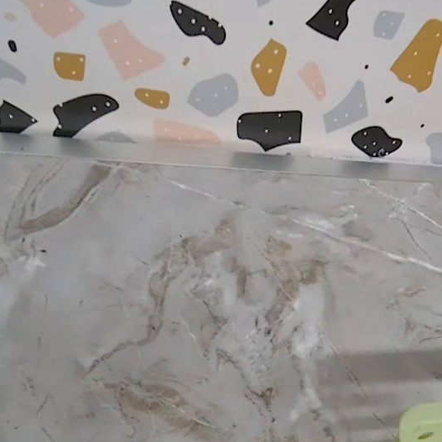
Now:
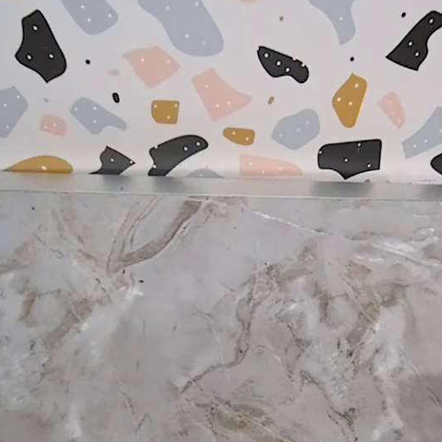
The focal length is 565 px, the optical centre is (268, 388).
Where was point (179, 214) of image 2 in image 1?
[87, 179]
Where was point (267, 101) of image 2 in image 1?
[182, 61]
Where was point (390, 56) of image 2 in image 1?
[310, 23]
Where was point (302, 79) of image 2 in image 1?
[218, 40]
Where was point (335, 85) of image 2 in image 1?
[254, 50]
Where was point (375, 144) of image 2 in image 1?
[295, 116]
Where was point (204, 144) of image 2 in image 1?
[114, 105]
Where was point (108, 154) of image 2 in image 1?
[6, 110]
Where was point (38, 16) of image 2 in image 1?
out of view
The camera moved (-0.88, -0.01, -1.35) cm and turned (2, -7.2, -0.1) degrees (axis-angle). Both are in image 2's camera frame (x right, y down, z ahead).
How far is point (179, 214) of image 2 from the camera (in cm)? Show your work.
Match in image 1: (87, 179)
Lens distortion: small, but non-square pixels can throw off triangulation
Depth by eye: about 43.2 cm
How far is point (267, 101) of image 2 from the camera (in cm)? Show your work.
Match in image 1: (182, 61)
Lens distortion: small, but non-square pixels can throw off triangulation
Depth by eye: about 43.7 cm
